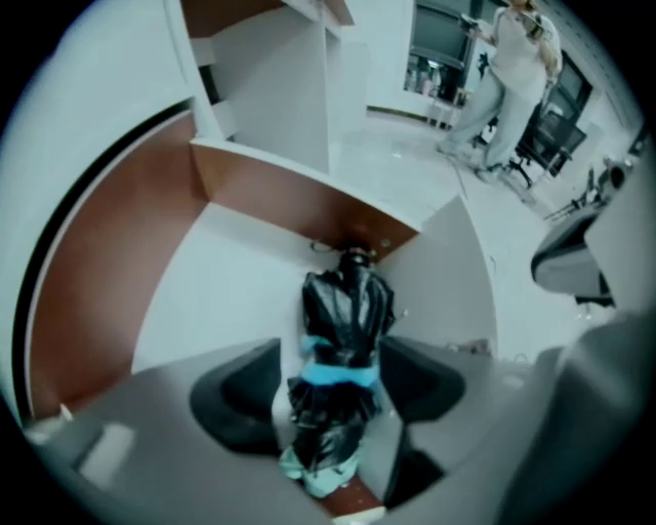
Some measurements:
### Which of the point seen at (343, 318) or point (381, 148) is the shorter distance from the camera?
The point seen at (343, 318)

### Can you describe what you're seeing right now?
A fisheye view shows a shiny black item with a blue band between my gripper's fingers, in front of white and brown furniture, with a person standing in the bright room behind.

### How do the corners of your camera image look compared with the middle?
The corners are black, while the middle is brightly lit.

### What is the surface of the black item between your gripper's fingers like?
Shiny and wrinkled

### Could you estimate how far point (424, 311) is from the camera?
12.4 centimetres

